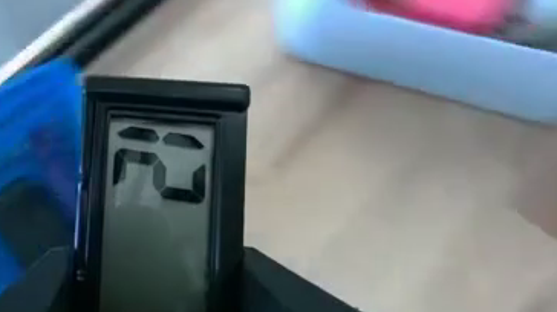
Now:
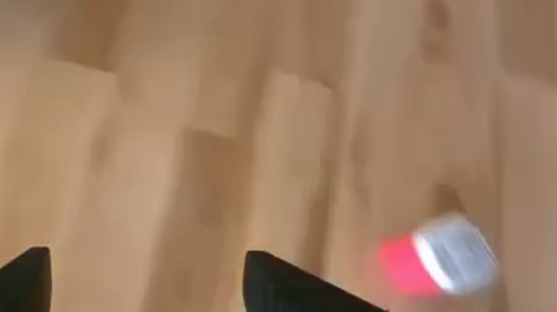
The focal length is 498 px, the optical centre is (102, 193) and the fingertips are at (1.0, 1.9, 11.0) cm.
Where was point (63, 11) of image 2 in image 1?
[533, 167]
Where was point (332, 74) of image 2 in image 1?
out of view
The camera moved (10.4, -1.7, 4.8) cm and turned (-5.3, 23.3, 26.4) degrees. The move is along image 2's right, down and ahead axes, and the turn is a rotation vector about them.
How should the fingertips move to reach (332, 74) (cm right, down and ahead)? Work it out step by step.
Match in image 1: out of view, so can't triangulate
Depth by eye ≈ 28.6 cm
Right of the camera ≈ 13.4 cm
Down from the camera ≈ -6.9 cm
From the fingertips = (right, down, depth) - fingertips = (13.4, -6.9, 28.6) - (1.0, 1.9, 11.0) = (12.4, -8.8, 17.6) cm
If I closed now, would that point be between the fingertips? no
